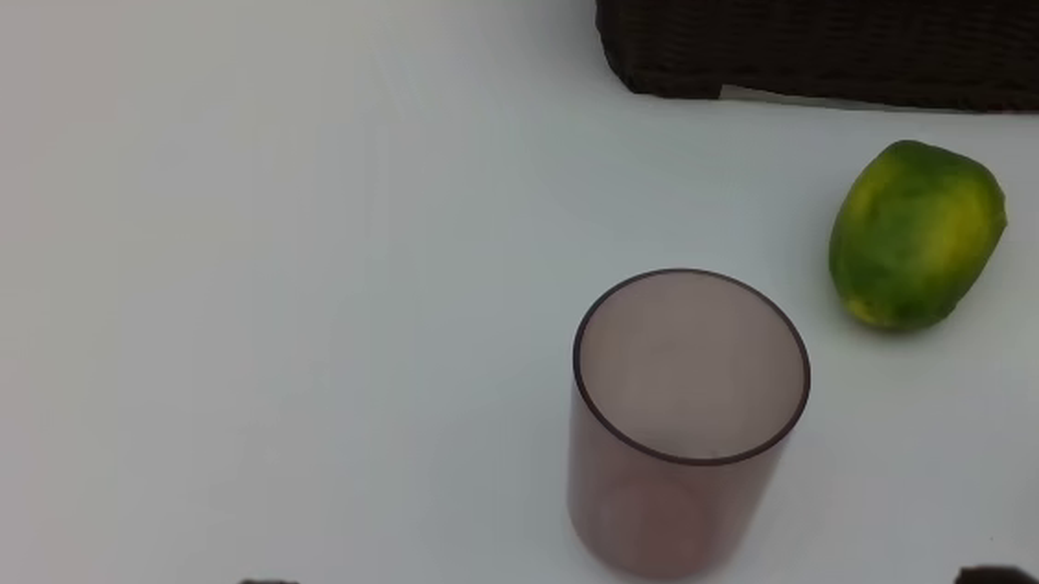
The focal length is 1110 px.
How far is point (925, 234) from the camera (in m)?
0.427
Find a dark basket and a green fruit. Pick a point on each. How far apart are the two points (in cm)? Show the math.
Dark basket: at (866, 17), depth ≈ 48.8 cm
Green fruit: at (916, 234), depth ≈ 42.8 cm
Difference across the image ≈ 10.0 cm
Depth difference = 48.8 - 42.8 = 6.0 cm
Straight-line distance = sqrt(difference across the image^2 + depth difference^2) = sqrt(10.0^2 + 6.0^2) = 11.7 cm
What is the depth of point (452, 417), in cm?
42.6
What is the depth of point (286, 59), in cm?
53.2
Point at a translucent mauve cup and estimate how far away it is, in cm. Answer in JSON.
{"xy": [686, 422], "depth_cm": 38.6}
